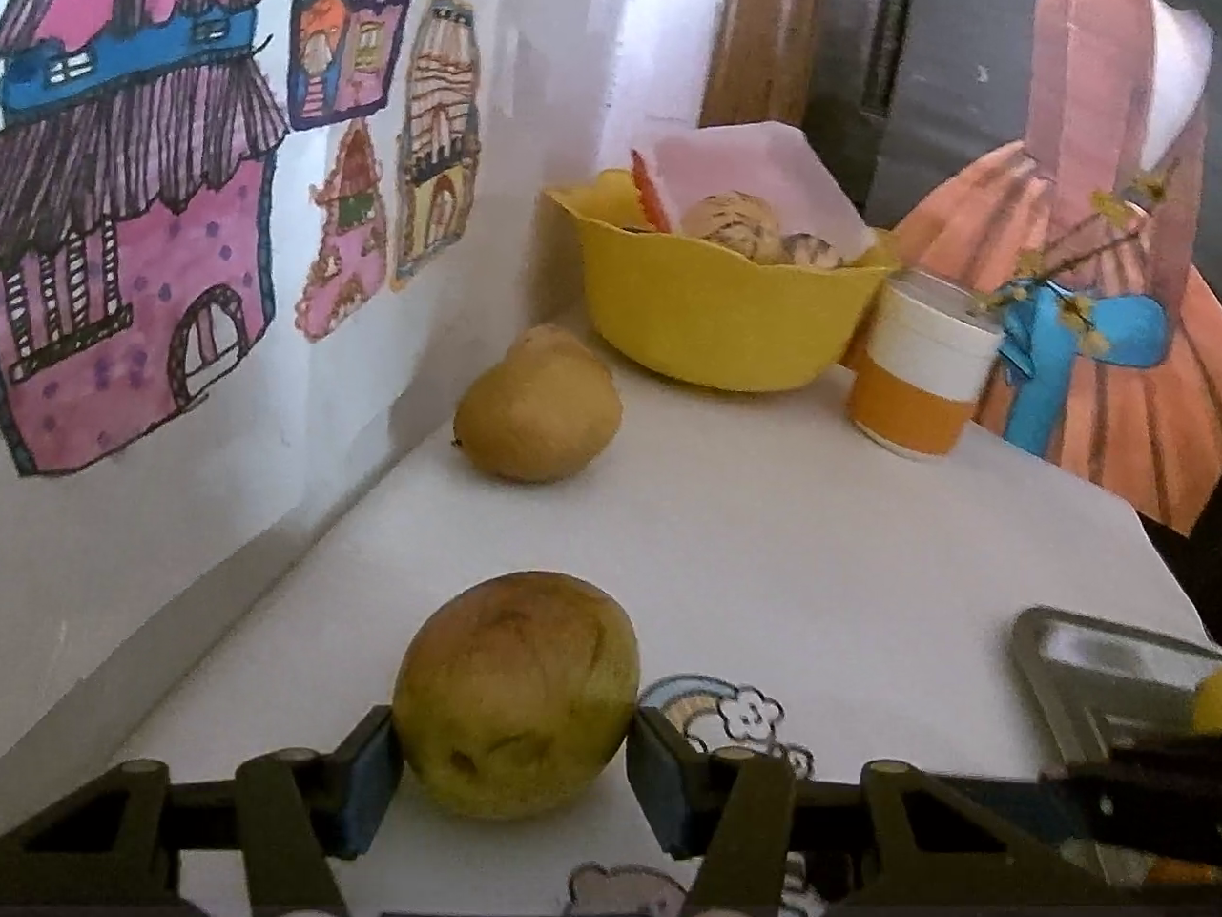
Prompt: Does the green-yellow mango fail to be farther from the camera than the white-and-orange cup?
Response: yes

Prompt: Does a push to the left in the image carry the white-and-orange cup toward or away from the green-yellow mango?
Response: toward

Prompt: From the camera's view, can you rule out the white-and-orange cup being to the right of the green-yellow mango?
Response: no

Prompt: Dragging both straight at the camera, does the green-yellow mango reach it before the white-and-orange cup?
Response: yes

